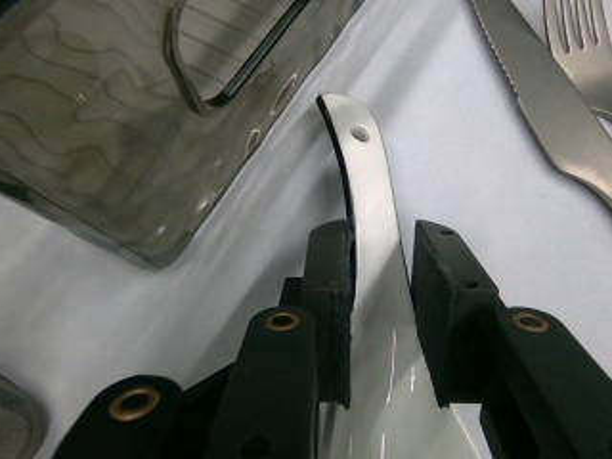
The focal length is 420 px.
Question: I need to know if the white spoon at (373, 205) is closer than 20 centimetres to the camera.
Answer: Yes.

Question: What distance separates pixel (488, 389) from the camera? Give it in cm.
Answer: I'd say 7.0 centimetres.

Question: how far is the white spoon at (373, 205) from pixel (83, 356) in real life
Give it in cm.
Answer: It comes to 8.5 centimetres.

Question: Tell me the distance from the viewpoint to pixel (435, 186). Give it in cm.
Answer: 12.3 centimetres or so.

Question: Pixel (580, 44) is how far from the camera? Give it in cm.
Answer: Roughly 13.3 centimetres from the viewpoint.

